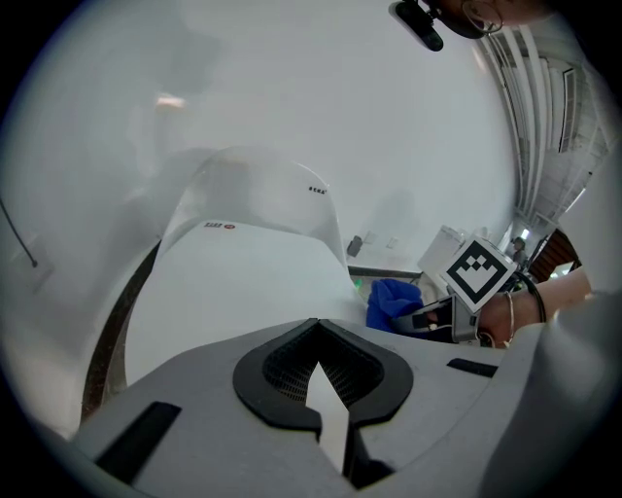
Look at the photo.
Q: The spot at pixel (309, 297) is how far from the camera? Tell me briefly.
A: The spot at pixel (309, 297) appears at a camera distance of 240 mm.
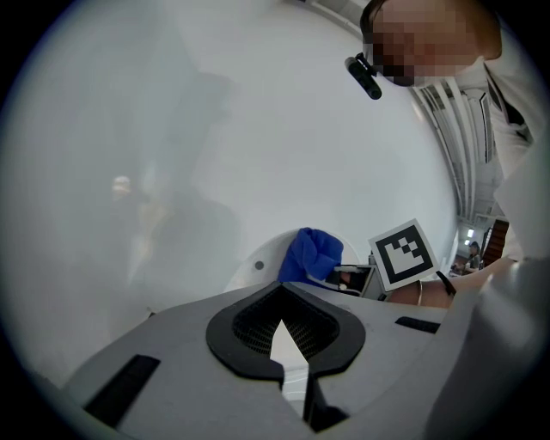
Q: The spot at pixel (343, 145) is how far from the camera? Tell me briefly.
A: The spot at pixel (343, 145) appears at a camera distance of 531 mm.
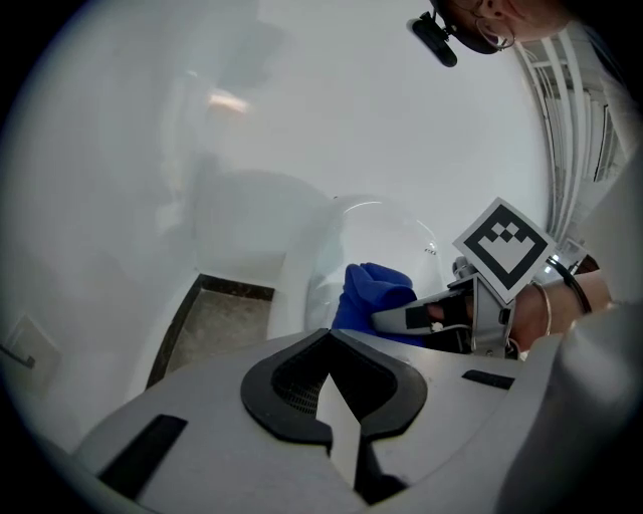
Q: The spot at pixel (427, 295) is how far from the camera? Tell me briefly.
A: The spot at pixel (427, 295) appears at a camera distance of 367 mm.
